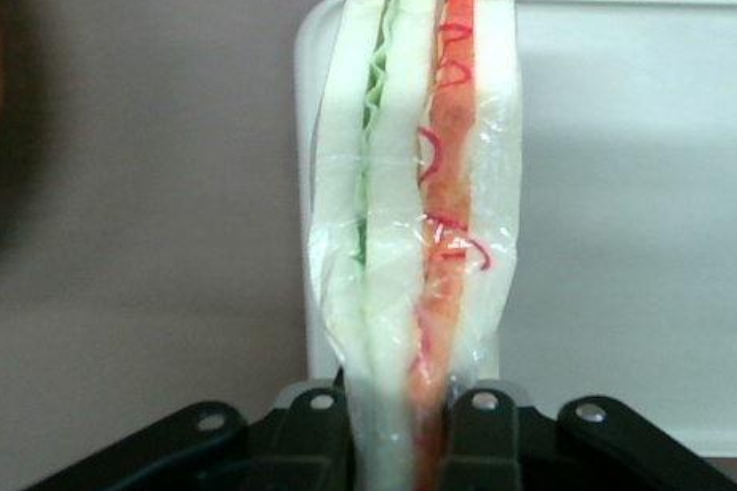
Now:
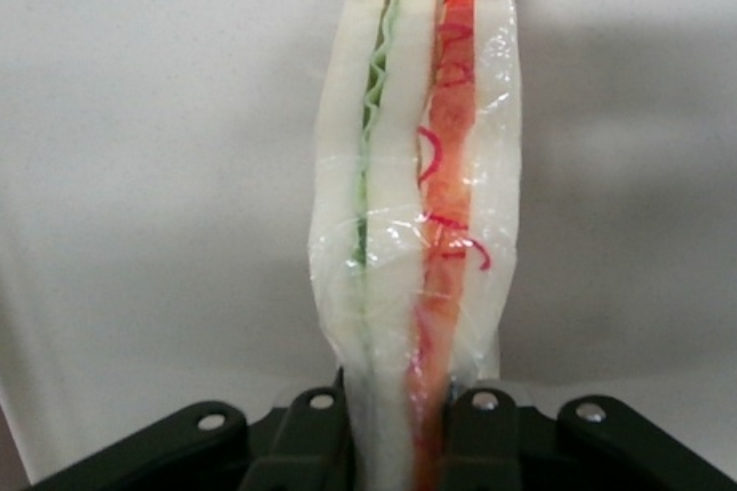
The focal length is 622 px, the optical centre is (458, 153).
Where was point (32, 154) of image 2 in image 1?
hidden
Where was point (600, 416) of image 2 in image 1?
on the gripper
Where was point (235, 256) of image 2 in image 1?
hidden
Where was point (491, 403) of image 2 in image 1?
on the gripper
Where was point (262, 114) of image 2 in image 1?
[528, 156]
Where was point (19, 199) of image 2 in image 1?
hidden
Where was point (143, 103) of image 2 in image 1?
hidden
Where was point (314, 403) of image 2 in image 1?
on the gripper
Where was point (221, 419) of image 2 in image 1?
on the gripper
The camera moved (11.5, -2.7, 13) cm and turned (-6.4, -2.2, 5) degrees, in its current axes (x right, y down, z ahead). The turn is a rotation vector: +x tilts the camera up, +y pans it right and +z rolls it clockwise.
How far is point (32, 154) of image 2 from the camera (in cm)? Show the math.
In image 1: hidden, so can't triangulate
Depth by eye ≈ 21.3 cm
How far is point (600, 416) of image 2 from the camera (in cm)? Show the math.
In image 1: it moves with the camera, so can't triangulate
Depth by eye ≈ 11.0 cm
